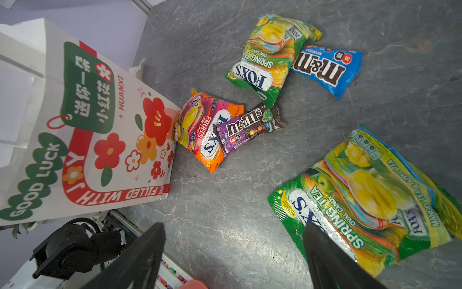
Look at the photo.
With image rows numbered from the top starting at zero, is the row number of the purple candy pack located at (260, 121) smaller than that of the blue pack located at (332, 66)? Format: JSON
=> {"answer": "no"}
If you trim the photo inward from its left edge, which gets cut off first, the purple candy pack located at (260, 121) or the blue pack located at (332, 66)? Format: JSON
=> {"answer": "the purple candy pack"}
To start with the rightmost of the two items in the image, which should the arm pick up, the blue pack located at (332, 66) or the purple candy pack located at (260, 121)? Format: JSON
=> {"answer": "the blue pack"}
